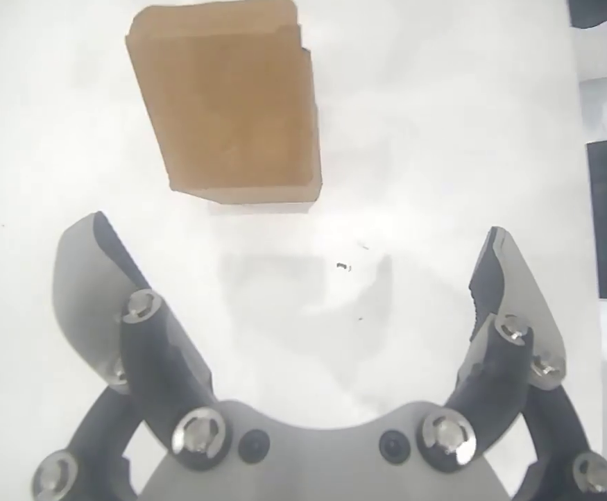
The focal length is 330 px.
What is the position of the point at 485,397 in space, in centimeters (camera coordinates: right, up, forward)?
(3.8, -3.1, 6.8)

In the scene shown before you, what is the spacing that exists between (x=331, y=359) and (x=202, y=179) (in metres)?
0.168

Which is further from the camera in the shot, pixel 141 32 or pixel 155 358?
pixel 141 32

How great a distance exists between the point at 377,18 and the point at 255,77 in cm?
17.6

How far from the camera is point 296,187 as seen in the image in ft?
0.646

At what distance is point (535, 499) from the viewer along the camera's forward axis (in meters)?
0.064

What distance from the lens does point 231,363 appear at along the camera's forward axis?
0.900ft

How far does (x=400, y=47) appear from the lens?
0.258 metres

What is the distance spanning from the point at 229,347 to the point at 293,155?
16.7cm

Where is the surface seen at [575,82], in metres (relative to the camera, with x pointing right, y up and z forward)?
(0.234, 0.143, 0.248)

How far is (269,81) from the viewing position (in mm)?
157

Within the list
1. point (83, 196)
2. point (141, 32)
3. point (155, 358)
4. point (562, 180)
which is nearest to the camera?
point (155, 358)

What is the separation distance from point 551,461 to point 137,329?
0.307 feet

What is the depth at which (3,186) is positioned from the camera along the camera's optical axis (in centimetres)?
28.5

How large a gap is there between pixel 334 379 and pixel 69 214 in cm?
25.5

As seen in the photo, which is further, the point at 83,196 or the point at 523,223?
the point at 83,196

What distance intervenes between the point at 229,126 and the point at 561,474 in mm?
180

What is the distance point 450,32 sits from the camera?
0.836ft

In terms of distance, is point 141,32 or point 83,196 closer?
point 141,32

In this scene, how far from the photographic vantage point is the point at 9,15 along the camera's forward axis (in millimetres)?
281

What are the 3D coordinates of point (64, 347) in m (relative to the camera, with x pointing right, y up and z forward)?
(-0.194, -0.079, 0.285)

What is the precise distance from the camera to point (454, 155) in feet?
0.846

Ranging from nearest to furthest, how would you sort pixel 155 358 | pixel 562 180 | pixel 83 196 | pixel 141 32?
pixel 155 358 → pixel 141 32 → pixel 562 180 → pixel 83 196
